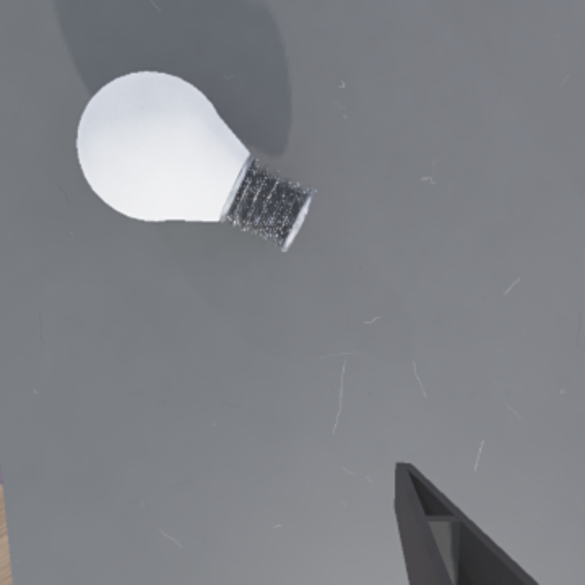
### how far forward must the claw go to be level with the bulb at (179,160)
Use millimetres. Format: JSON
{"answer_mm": 74}

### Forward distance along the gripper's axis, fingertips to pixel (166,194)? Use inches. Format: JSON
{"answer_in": 3.0}

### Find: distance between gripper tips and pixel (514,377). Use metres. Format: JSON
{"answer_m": 0.169}

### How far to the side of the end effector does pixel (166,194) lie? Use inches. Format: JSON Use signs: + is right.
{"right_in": -0.6}

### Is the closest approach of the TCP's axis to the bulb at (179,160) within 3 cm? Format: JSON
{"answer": false}

